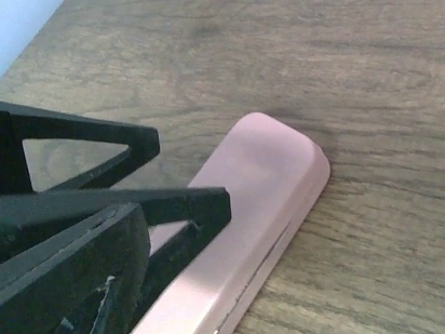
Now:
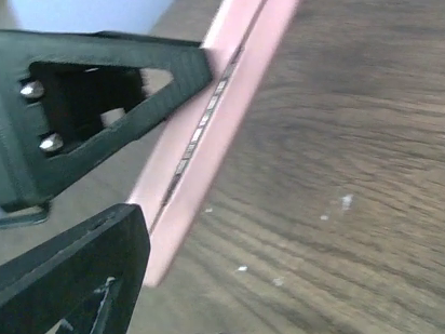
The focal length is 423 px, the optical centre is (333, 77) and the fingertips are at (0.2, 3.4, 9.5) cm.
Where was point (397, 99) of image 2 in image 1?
[321, 119]
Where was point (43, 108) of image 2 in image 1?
out of view
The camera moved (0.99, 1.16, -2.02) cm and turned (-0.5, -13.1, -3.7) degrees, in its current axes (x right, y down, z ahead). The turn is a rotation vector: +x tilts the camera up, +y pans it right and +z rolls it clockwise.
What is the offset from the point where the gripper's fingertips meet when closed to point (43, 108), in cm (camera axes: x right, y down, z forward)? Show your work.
Match in image 1: out of view, so can't triangulate
Depth ≈ 16.2 cm
Right of the camera ≈ -11.3 cm
Down from the camera ≈ 1.2 cm
From the fingertips = (right, down, depth) − fingertips = (-11.3, 1.2, 16.2) − (0.2, 3.4, 9.5) = (-11.5, -2.2, 6.7) cm
Would the fingertips close on that exact spot? no
